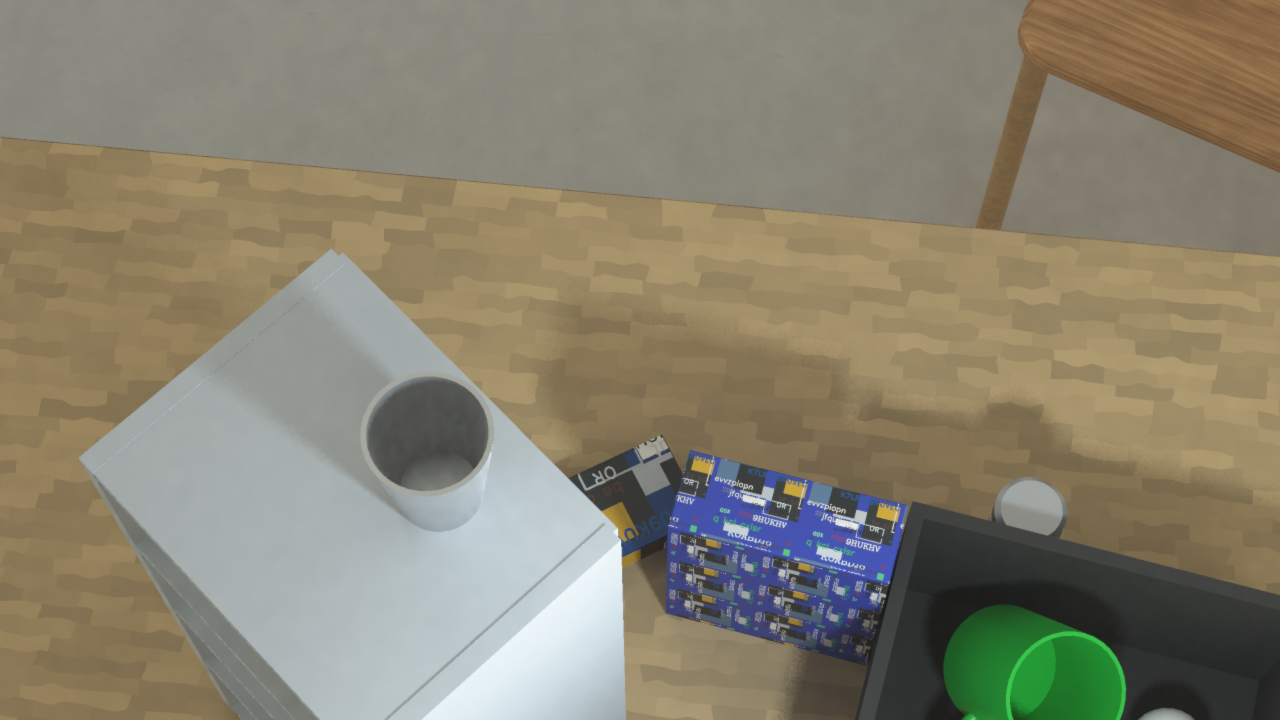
Along the camera's viewing axis, the cup at (430,447) is 1.43 m out.
Measured from the camera, the box at (780,556) is 1.76 m away.
Along the camera's viewing axis, point (337,581) is 1.41 m out.
The camera sees point (643,142) at a depth of 2.94 m.
From where the picture was taken, point (1037,482) is about 1.86 m away.
